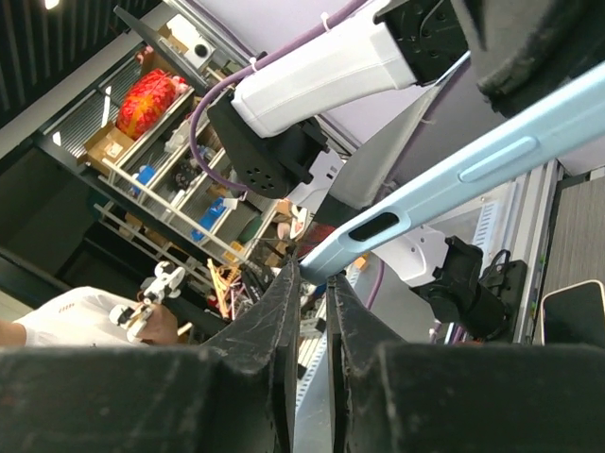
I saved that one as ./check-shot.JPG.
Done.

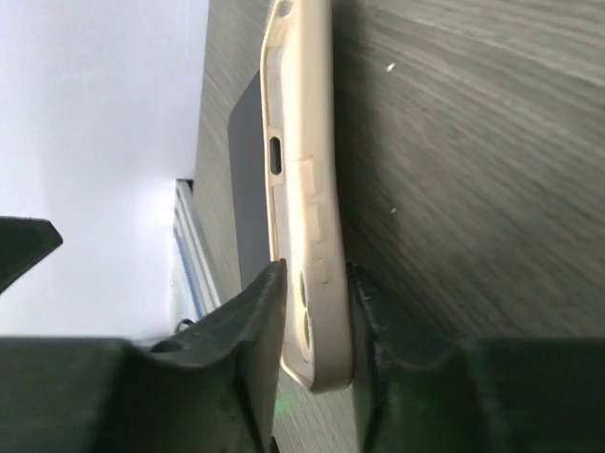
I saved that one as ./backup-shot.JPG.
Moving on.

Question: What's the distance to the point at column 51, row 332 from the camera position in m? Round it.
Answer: 0.6

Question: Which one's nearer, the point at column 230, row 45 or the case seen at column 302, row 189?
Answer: case seen at column 302, row 189

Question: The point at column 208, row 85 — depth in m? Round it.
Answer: 0.3

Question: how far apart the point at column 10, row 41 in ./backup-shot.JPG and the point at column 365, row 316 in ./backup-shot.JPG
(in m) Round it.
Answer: 0.4

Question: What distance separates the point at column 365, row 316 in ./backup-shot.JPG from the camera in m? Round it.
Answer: 0.1

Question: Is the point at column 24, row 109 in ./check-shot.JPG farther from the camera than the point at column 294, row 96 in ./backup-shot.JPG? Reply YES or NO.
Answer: YES.

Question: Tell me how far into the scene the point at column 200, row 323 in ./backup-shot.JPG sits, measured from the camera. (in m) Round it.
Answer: 0.1

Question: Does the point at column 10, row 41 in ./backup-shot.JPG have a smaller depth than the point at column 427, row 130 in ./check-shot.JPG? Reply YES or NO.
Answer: NO.

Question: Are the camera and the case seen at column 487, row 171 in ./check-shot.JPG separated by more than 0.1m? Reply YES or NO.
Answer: NO.

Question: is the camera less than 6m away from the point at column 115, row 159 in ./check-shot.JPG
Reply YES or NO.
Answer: YES.

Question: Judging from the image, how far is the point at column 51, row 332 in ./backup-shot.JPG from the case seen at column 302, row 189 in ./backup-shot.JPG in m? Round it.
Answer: 0.6

